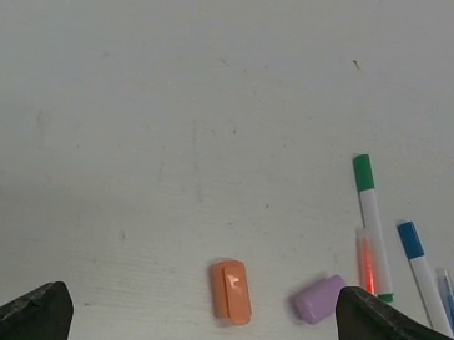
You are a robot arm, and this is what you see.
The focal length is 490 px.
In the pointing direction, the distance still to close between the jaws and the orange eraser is 11 centimeters.
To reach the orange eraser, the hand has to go right.
